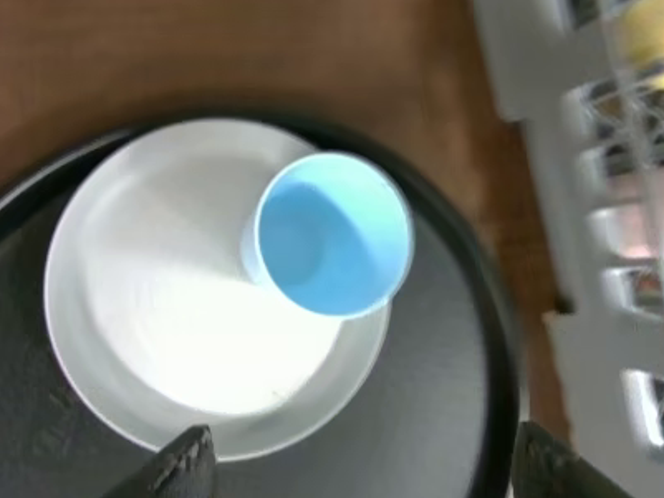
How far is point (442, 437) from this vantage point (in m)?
0.361

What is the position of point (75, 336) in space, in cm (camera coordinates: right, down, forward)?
(-13.0, 4.5, 28.1)

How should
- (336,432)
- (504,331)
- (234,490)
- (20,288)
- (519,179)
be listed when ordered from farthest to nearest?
1. (519,179)
2. (504,331)
3. (336,432)
4. (234,490)
5. (20,288)

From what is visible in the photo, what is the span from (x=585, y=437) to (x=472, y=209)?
19.4 cm

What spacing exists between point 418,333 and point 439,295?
31mm

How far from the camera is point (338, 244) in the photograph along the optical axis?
315 millimetres

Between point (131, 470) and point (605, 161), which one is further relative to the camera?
point (605, 161)

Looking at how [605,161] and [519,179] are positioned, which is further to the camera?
[519,179]

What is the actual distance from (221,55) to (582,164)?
0.239 meters

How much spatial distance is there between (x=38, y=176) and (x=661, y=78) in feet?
1.301

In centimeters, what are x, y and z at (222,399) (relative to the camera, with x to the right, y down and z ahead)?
(-6.2, 8.7, 31.2)

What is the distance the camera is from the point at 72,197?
0.294 metres

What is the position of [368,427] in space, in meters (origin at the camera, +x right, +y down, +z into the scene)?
(0.024, 0.115, 0.343)

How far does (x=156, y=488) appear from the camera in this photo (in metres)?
0.071

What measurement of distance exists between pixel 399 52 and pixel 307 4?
70mm

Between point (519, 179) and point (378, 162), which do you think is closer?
point (378, 162)

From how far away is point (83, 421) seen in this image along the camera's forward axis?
0.289 m

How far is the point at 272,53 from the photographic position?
34.4 centimetres

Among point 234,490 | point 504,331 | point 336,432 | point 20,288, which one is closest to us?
point 20,288

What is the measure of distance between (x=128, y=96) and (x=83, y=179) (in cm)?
5.5

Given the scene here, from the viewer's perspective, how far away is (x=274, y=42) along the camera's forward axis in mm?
345

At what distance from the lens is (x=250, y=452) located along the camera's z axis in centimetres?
29.6

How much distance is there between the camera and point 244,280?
0.322 metres
